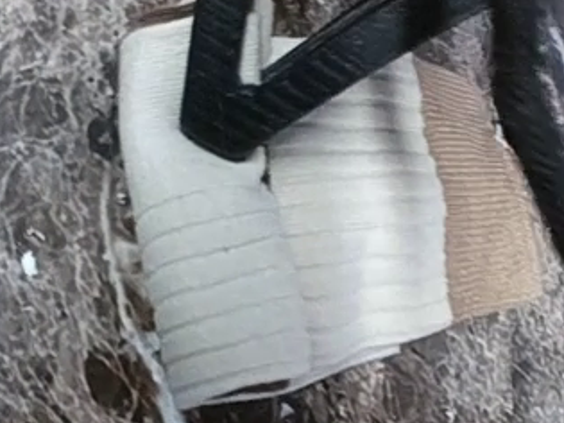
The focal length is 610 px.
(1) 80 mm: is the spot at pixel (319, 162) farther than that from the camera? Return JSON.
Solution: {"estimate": true}
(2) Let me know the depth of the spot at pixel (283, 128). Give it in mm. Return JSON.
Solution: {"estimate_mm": 119}
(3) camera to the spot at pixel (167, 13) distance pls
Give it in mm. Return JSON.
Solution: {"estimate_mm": 125}
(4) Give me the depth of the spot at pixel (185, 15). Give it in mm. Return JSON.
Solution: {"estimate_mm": 123}
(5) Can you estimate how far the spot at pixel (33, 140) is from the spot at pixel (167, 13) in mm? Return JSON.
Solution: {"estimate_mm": 40}
